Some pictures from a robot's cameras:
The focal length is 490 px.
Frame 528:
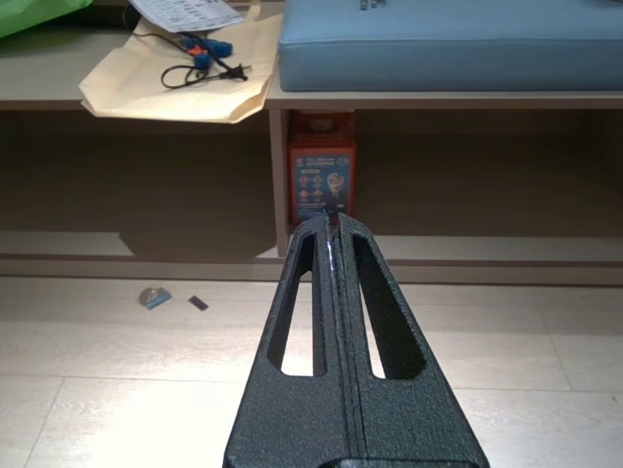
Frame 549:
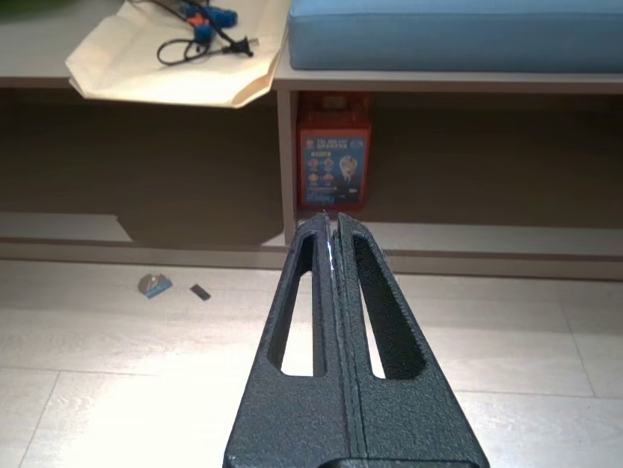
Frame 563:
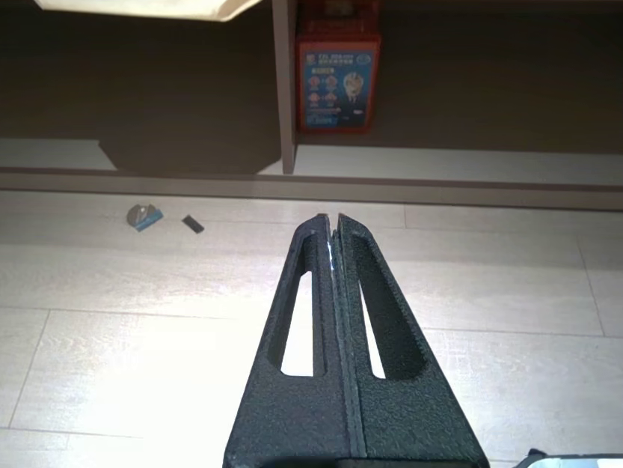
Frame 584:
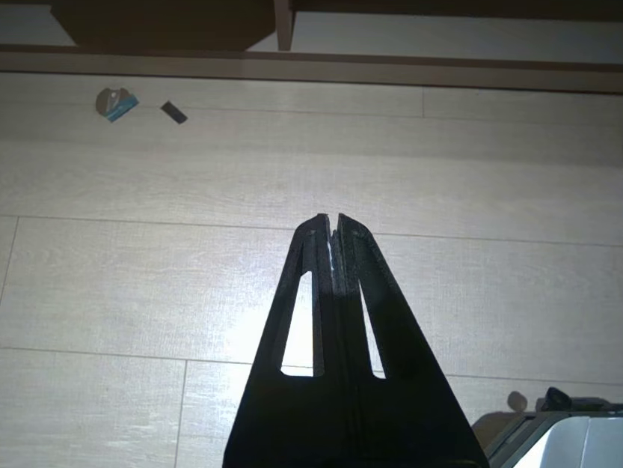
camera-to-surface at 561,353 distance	26.8 in
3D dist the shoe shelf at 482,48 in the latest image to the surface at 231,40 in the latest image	14.6 in
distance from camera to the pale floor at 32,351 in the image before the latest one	30.3 in
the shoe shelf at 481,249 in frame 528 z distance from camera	40.8 in
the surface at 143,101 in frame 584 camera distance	30.9 in
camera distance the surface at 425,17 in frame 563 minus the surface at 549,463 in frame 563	25.8 in
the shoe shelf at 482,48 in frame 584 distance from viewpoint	28.9 in
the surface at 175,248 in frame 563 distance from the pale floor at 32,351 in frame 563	11.5 in
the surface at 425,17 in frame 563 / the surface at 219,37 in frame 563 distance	18.2 in
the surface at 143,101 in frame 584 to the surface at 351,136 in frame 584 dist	13.4 in
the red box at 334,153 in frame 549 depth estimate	36.8 in
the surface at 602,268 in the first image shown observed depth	40.1 in
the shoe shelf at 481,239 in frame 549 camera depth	38.2 in
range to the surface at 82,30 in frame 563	42.9 in
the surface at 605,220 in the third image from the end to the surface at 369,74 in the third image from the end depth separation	11.3 in
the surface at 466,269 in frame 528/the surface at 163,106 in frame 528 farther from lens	the surface at 466,269 in frame 528
